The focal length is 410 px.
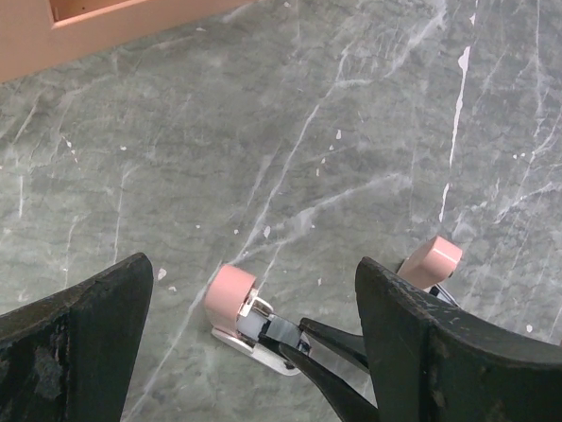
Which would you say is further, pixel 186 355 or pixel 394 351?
pixel 186 355

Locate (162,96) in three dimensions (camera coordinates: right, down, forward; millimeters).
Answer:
(-67, -64, 228)

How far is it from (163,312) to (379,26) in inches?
9.51

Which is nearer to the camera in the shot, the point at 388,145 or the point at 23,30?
the point at 23,30

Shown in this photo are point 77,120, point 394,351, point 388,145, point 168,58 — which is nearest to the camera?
point 394,351

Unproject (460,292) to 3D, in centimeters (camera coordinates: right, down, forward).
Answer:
(13.8, 6.3, 31.6)

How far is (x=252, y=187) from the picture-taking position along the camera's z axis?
0.249 m

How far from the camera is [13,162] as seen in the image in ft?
0.646

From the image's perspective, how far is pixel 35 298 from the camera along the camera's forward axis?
19.9 centimetres

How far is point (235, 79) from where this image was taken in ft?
0.808

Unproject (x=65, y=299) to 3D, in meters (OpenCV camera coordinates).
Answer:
(-0.052, 0.021, 0.096)

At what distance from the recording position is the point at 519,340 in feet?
0.252

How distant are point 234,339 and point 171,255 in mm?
60

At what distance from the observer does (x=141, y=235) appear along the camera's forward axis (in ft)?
0.725

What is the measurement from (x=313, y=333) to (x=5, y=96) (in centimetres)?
19.8

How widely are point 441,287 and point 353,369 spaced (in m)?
0.093

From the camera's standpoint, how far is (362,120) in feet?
0.931

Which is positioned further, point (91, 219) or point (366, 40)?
point (366, 40)

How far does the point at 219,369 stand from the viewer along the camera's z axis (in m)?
0.237

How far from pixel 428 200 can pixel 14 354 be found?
0.940 ft

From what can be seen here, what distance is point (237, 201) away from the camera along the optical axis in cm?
24.5

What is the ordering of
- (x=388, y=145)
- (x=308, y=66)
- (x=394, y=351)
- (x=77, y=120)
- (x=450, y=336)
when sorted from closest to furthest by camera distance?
1. (x=450, y=336)
2. (x=394, y=351)
3. (x=77, y=120)
4. (x=308, y=66)
5. (x=388, y=145)

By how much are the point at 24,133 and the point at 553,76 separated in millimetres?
420
